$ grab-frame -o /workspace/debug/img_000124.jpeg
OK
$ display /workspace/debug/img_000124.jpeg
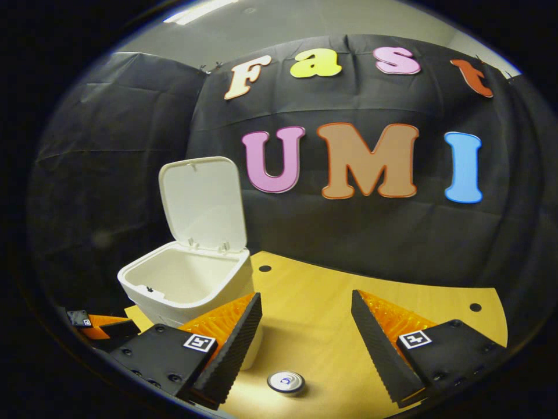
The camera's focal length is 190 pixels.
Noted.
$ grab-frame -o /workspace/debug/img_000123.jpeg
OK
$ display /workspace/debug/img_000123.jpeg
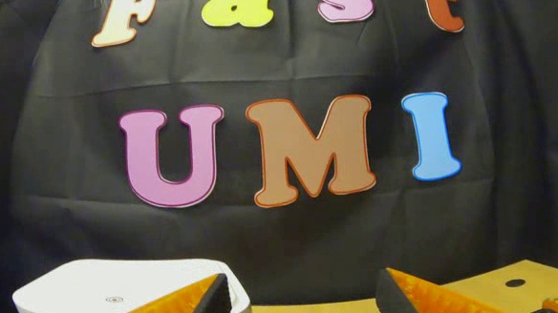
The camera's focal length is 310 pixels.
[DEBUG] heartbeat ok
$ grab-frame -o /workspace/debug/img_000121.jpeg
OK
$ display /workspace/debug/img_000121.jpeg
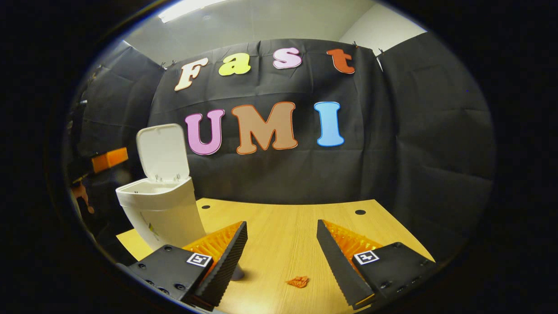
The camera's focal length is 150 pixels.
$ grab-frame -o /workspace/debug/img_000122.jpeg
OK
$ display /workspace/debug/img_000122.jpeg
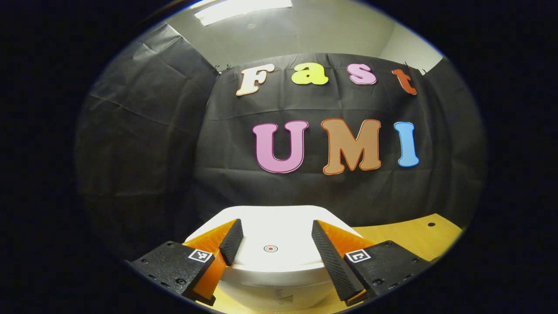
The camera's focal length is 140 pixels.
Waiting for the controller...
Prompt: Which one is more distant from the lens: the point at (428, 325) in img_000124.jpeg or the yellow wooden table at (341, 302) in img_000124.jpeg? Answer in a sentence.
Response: The yellow wooden table at (341, 302) in img_000124.jpeg lies farther out.

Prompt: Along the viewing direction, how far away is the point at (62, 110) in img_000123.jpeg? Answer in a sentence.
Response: The point at (62, 110) in img_000123.jpeg sits about 0.730 m away.

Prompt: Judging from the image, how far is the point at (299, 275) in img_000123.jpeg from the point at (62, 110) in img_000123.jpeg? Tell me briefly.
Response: Close to 0.859 m.

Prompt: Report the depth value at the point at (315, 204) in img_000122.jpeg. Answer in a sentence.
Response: That's 0.647 m.

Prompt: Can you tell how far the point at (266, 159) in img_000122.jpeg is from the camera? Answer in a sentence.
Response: The point at (266, 159) in img_000122.jpeg sits about 0.713 m away.

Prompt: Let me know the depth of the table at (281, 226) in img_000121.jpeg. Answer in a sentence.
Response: It's about 0.531 m away.

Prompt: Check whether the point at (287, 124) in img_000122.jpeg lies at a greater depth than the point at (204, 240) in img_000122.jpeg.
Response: yes

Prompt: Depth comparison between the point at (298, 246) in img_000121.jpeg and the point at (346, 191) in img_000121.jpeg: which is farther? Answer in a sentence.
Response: It would be the point at (346, 191) in img_000121.jpeg.

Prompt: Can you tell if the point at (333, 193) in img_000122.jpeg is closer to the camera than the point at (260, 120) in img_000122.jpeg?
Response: yes

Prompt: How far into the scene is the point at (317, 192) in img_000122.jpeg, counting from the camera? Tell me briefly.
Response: About 0.645 m from the camera.

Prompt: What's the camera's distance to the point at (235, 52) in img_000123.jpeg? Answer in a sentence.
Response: The point at (235, 52) in img_000123.jpeg sits about 0.782 m away.

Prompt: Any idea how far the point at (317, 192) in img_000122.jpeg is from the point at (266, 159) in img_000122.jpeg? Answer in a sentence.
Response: They're about 0.325 m apart.

